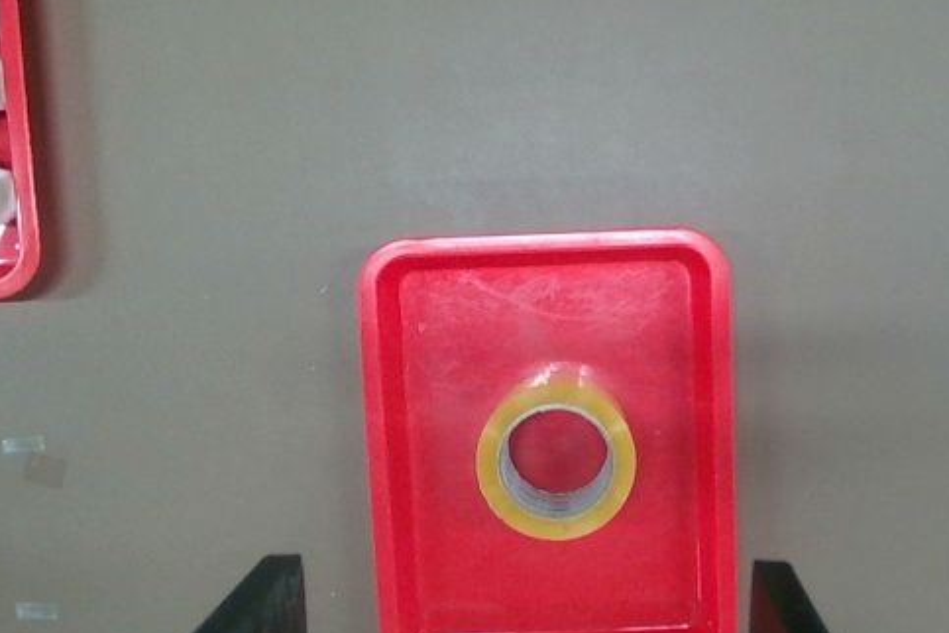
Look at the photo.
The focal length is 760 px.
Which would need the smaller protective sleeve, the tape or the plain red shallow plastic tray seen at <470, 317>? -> the tape
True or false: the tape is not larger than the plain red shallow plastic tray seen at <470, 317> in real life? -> true
